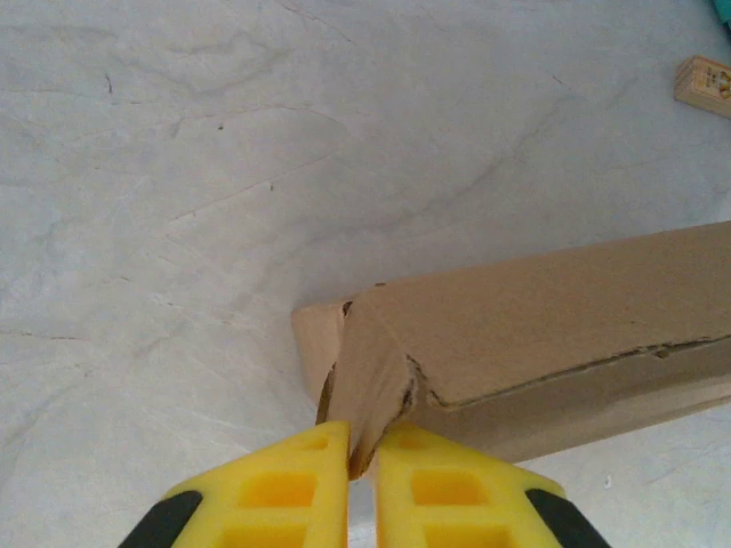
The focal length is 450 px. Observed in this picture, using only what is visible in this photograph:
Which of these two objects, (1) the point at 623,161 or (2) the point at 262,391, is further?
(1) the point at 623,161

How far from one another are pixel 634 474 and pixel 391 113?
30.0 centimetres

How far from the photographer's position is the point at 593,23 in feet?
1.066

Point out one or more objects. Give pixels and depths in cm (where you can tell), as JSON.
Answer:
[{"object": "box", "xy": [548, 320]}, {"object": "small wooden tile", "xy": [706, 87], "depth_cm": 32.7}]

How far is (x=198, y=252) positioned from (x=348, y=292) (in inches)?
3.56

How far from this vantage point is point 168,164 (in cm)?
25.4

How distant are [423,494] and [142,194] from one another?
23.7cm

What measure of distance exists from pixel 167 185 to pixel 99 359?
0.335 ft

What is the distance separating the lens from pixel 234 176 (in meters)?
0.262

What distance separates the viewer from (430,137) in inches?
11.45

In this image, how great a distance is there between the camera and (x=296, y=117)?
0.272m

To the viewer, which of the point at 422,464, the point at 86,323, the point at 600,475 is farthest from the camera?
the point at 600,475

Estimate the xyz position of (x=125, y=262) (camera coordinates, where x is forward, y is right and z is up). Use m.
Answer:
(0.246, -0.129, 0.007)

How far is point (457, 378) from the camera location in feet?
0.268

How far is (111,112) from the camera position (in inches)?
9.78

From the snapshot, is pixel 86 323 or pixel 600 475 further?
pixel 600 475

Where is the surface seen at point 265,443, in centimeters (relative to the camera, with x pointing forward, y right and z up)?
(25.8, -5.4, -9.7)

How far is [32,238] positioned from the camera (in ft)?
0.776
